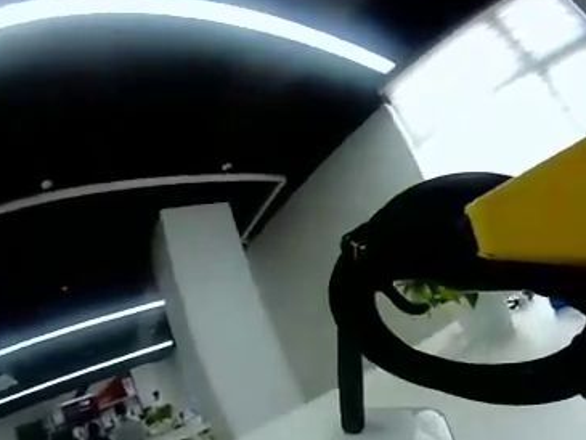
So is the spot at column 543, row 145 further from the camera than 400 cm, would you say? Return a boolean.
False
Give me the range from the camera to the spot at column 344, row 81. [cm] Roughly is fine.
Maybe 259 cm.
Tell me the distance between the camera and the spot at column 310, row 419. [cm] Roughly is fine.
I'd estimate 68 cm.
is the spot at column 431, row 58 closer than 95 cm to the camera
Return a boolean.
False
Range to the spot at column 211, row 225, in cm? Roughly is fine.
Close to 307 cm.
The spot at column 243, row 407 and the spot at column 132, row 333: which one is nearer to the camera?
Pretty sure it's the spot at column 243, row 407.
